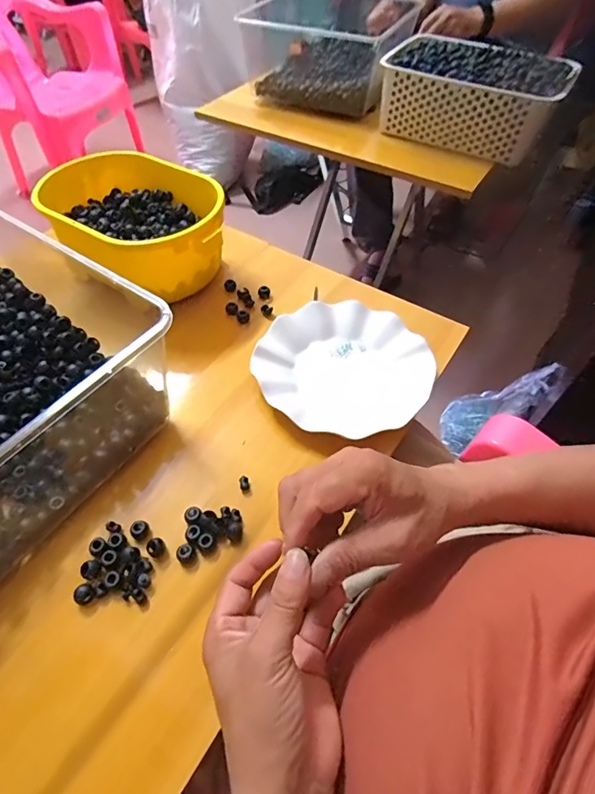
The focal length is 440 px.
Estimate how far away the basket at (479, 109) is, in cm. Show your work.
Endpoints: (379, 64), (555, 110)
Physical size ≈ 33.6 cm
Apparent size = √((555 − 379)² + (110 − 64)²) = 182 px
Depth = focal length × physical size ÷ apparent size = 440 × 33.6 ÷ 182 = 81.2 cm
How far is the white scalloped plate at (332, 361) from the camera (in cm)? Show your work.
Endpoints: (249, 370), (437, 370)
Physical size ≈ 20.5 cm
Apparent size = 437 − 249 = 188 px
Depth = focal length × physical size ÷ apparent size = 440 × 20.5 ÷ 188 = 48.0 cm
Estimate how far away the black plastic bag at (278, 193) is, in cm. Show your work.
Endpoints: (248, 201), (319, 172)
Physical size ≈ 28.0 cm
Apparent size = √((319 − 248)² + (201 − 172)²) = 77 px
Depth = focal length × physical size ÷ apparent size = 440 × 28.0 ÷ 77 = 160.0 cm
